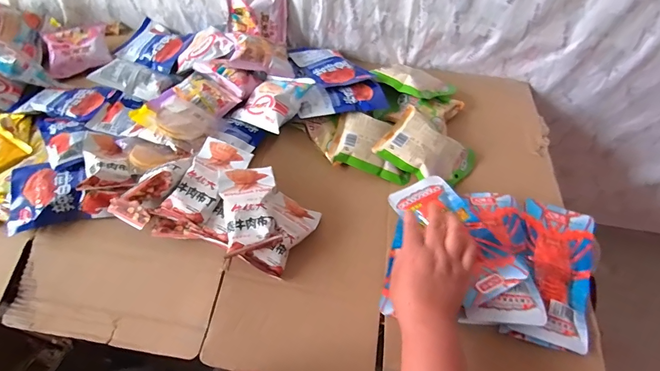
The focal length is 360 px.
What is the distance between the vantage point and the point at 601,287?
3.506ft

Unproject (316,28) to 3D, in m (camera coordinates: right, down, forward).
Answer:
(-0.028, -0.326, 0.743)

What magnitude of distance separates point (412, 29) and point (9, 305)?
801 millimetres

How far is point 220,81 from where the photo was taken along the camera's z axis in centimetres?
63.6

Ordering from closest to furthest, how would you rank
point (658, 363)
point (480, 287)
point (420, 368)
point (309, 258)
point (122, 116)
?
point (420, 368) → point (480, 287) → point (309, 258) → point (122, 116) → point (658, 363)

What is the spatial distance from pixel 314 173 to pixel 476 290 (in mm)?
303

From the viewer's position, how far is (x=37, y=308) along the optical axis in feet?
1.58

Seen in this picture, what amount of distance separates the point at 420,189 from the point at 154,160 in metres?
0.42

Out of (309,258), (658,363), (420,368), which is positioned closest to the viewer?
(420,368)

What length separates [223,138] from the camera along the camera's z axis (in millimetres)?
598

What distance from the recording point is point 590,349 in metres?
0.45

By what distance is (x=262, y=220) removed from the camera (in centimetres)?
47.7

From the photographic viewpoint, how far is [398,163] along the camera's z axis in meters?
0.59

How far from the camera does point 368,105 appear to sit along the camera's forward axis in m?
0.63

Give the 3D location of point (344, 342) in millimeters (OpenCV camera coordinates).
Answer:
(19, 203, 461)

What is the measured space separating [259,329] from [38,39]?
29.18 inches

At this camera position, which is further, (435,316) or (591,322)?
(591,322)

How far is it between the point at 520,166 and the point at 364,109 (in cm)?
29.8

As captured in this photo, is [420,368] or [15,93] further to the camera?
[15,93]

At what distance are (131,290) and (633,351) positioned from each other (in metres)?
1.20

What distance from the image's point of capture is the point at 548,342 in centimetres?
45.4

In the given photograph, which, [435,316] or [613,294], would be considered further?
[613,294]

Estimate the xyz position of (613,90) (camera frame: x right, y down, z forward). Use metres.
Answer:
(0.591, -0.198, 0.746)
